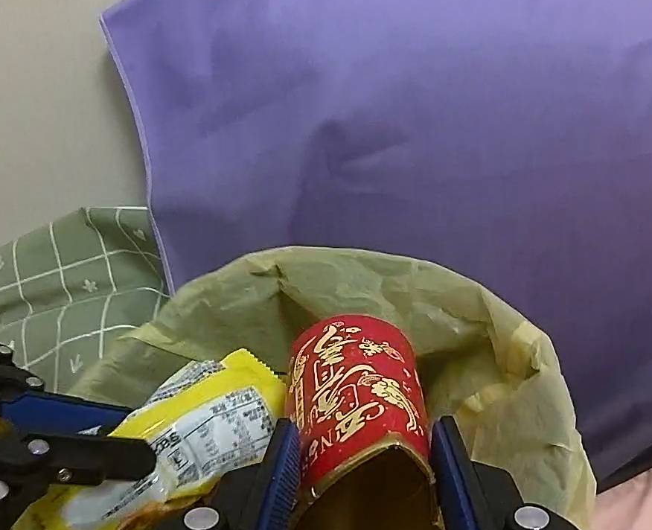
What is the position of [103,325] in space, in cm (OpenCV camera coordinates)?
(-17.8, 4.4, 33.4)

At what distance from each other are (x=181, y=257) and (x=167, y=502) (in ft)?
0.609

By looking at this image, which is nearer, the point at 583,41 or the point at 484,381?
the point at 484,381

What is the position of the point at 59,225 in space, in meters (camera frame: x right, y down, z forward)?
(-0.241, -0.042, 0.366)

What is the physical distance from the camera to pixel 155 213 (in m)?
0.312

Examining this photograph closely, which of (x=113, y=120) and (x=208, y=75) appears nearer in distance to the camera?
(x=208, y=75)

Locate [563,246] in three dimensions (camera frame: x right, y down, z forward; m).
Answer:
(0.174, -0.017, 0.307)

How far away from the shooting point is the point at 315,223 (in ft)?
0.917

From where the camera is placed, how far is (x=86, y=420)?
0.531 feet

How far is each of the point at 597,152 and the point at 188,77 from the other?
0.984ft

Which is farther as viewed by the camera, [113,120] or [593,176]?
[113,120]

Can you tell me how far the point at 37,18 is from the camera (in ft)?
0.992

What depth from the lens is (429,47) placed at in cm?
27.1

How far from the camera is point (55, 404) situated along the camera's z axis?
0.154m

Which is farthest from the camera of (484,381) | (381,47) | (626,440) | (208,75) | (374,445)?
(626,440)

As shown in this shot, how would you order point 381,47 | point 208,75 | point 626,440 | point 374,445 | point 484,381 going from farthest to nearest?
point 626,440
point 208,75
point 381,47
point 484,381
point 374,445

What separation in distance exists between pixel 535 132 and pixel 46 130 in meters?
0.401

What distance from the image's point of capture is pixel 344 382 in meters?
0.122

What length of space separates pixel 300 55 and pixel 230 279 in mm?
151

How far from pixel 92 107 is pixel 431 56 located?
28.3cm

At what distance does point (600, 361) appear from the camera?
35.0 cm

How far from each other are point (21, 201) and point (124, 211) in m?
0.142

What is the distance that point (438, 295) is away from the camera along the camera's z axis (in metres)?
0.181
